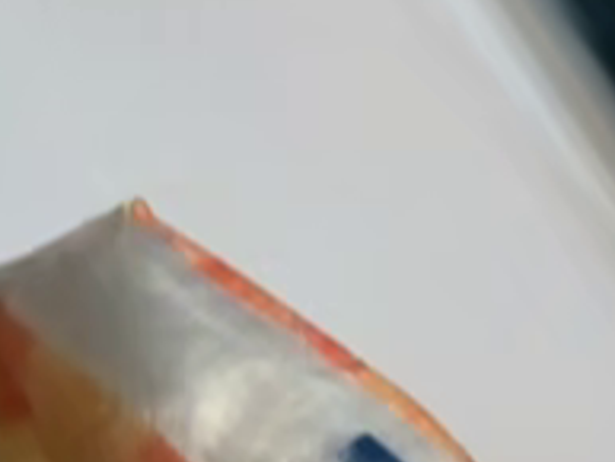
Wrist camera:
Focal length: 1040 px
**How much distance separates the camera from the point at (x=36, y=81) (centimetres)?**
57

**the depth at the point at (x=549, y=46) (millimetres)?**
513

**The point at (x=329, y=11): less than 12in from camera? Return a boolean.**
false

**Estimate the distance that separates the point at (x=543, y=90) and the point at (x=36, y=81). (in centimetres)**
27

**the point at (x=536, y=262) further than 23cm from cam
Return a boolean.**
true

